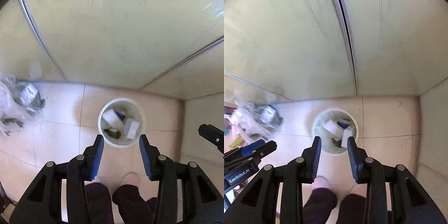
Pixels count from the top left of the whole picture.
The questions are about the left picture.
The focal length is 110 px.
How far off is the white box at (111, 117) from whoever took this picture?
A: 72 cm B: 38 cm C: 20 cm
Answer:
B
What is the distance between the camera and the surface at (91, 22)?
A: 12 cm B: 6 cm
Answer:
A
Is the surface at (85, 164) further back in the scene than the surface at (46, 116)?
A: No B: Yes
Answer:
A
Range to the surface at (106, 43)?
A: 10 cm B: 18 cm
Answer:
B
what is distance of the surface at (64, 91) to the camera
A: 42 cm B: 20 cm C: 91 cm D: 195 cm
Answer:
A
